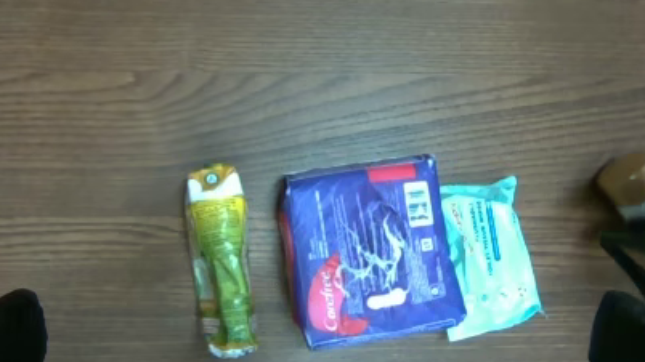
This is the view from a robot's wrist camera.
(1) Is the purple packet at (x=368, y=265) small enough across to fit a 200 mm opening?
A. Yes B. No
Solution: A. Yes
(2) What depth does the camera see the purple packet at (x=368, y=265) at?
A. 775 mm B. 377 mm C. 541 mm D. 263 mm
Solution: B. 377 mm
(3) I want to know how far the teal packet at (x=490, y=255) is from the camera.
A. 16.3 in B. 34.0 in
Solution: A. 16.3 in
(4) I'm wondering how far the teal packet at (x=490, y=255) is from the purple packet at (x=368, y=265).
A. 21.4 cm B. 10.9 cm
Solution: B. 10.9 cm
